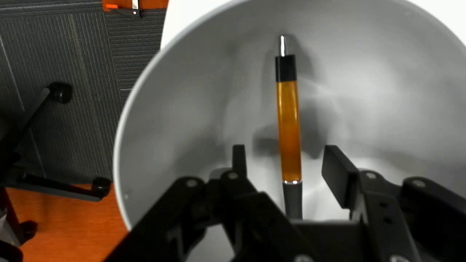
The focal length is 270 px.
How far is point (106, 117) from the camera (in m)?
0.949
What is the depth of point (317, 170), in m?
0.186
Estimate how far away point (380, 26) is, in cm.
11.5
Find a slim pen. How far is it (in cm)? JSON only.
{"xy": [289, 131], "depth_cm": 15.3}
